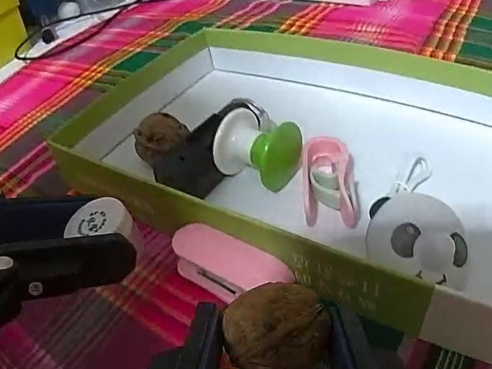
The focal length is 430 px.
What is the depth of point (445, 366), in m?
0.14
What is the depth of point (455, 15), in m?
0.37
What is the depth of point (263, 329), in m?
0.11
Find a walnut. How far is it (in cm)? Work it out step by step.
Location: (279, 326)
Edge pixels: (225, 338), (330, 331)
Span in pixels = √((330 − 225)² + (338 − 331)²) = 105 px
Real span ≈ 2.7 cm
Distance = focal length × real span ÷ span in pixels = 430 × 2.7 ÷ 105 = 11.1 cm
